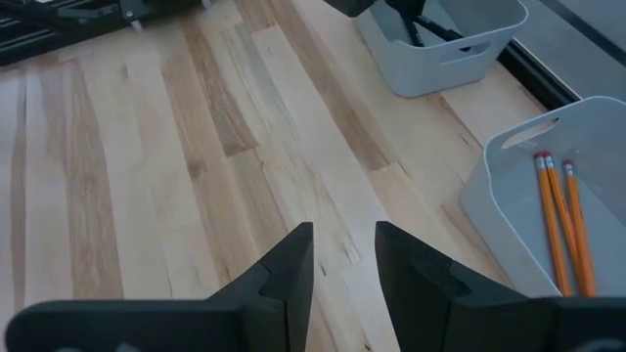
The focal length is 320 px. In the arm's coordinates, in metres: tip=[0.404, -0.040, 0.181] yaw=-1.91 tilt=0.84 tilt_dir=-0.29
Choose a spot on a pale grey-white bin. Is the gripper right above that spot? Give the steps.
Pale grey-white bin: at (597, 141)
Going straight down, the gripper lands at: (338, 299)
Offset right in the picture ≈ 0.242 m
Offset up in the picture ≈ 0.131 m
Picture right, in the arm's axes = (cos(yaw), sin(yaw)) = (cos(-1.91), sin(-1.91)) = (-0.333, -0.943)
Picture up, in the arm's axes = (-sin(yaw), cos(yaw)) = (0.943, -0.333)
Move = offset right × picture right + offset up × picture up = 0.242 × (-0.333, -0.943) + 0.131 × (0.943, -0.333) = (0.043, -0.272) m
New position = tip + move = (0.404, -0.040) + (0.043, -0.272) = (0.447, -0.312) m
Distance to move = √(0.043² + (-0.272)²) = 0.275 m
Lined up (within 0.02 m)? 0.275 ≥ 0.02, so no
